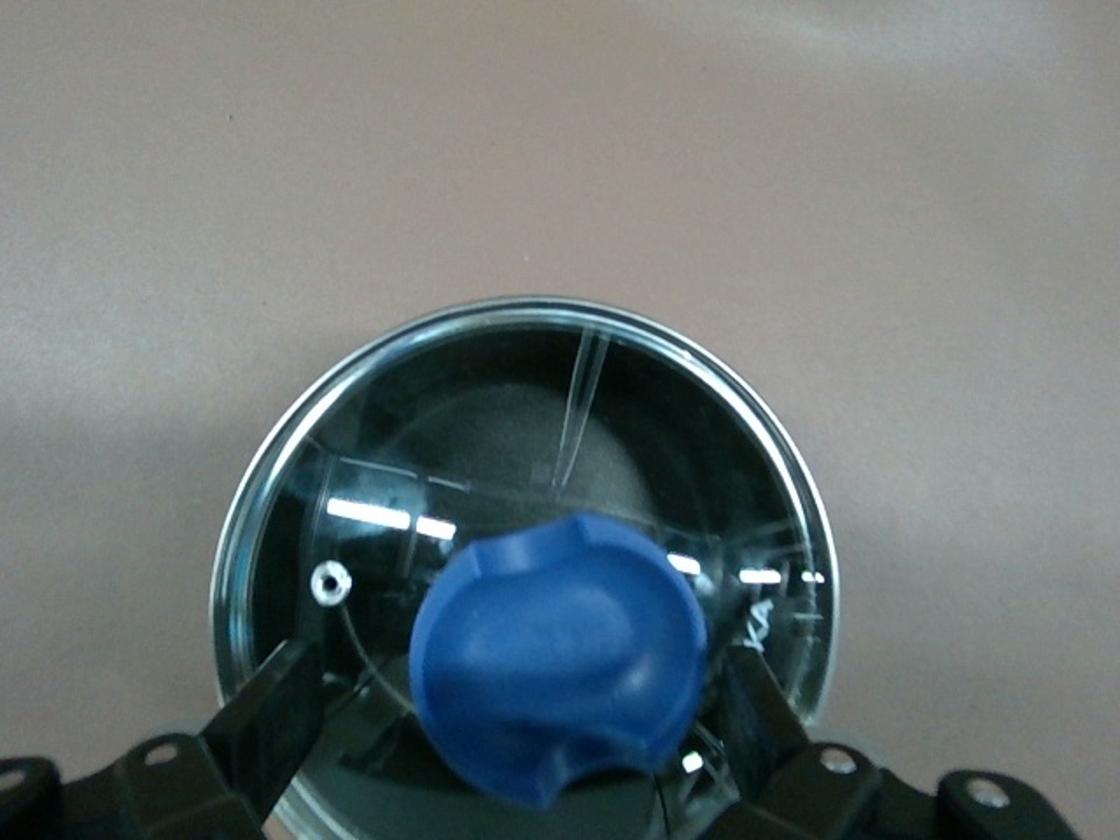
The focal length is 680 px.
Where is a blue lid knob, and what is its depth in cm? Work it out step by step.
Location: (560, 657)
Edges: (416, 705), (702, 612)
Apparent span = √((702 − 416)² + (705 − 612)²) = 301 px
True span ≈ 6.0 cm
Depth = focal length × true span / apparent span = 680 × 6.0 / 301 = 13.6 cm
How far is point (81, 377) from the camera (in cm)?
25.9
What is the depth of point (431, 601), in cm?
13.5
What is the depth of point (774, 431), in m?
0.20
